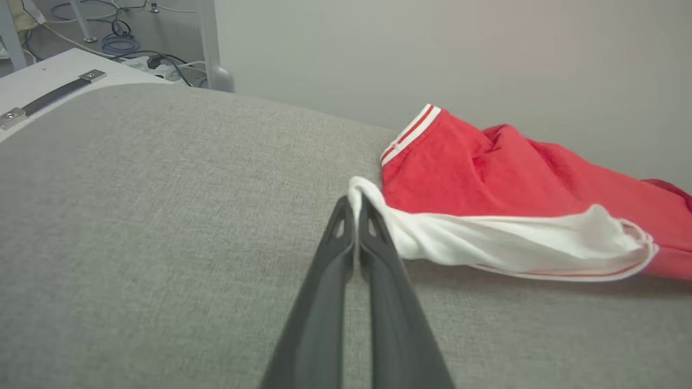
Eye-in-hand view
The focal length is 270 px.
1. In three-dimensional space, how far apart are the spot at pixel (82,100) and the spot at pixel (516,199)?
approximately 0.394 metres
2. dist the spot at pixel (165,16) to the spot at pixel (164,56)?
approximately 0.530 metres
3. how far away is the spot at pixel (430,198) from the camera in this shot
approximately 0.203 metres
